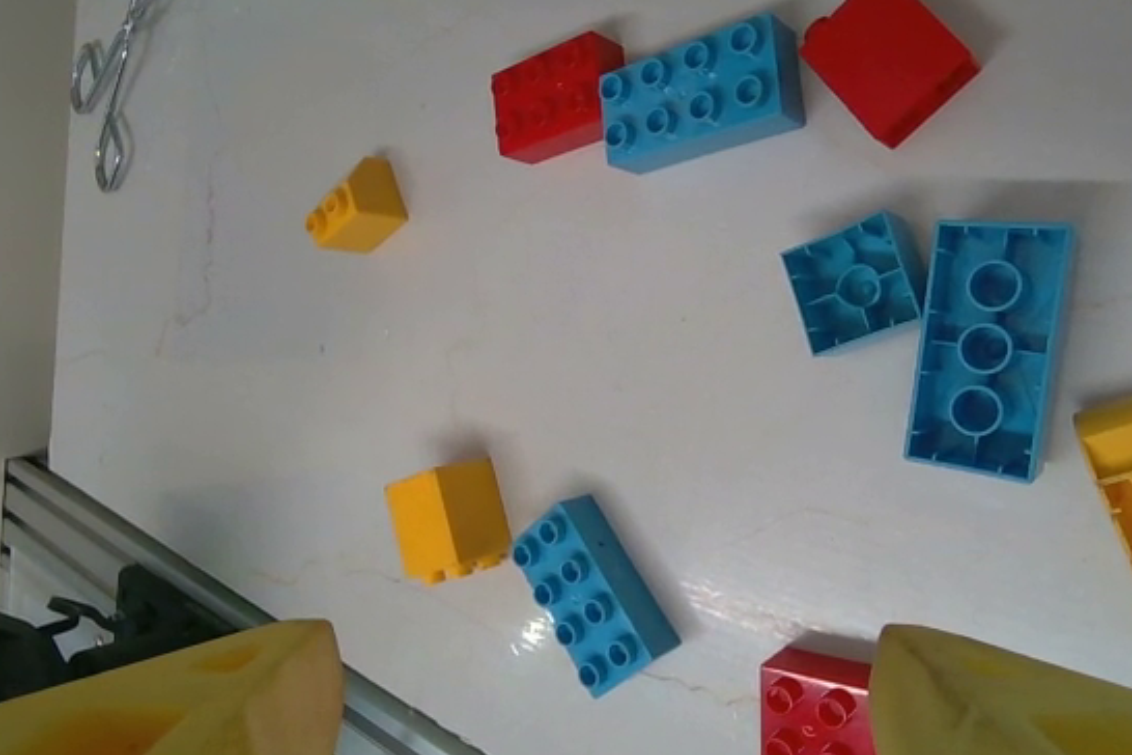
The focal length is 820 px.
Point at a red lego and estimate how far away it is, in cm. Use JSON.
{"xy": [892, 61], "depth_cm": 22.4}
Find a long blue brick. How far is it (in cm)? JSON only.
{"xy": [610, 625], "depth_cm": 28.0}
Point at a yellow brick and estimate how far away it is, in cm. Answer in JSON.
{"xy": [361, 214], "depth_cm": 34.3}
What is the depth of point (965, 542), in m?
0.229
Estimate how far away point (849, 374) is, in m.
0.248
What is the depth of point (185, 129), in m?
0.476
